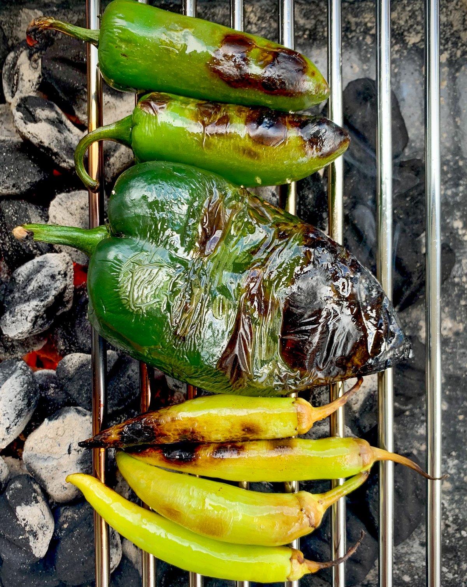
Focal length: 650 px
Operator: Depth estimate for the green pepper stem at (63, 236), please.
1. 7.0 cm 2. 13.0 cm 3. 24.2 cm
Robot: 3
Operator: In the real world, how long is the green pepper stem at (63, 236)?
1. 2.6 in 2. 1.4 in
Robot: 2
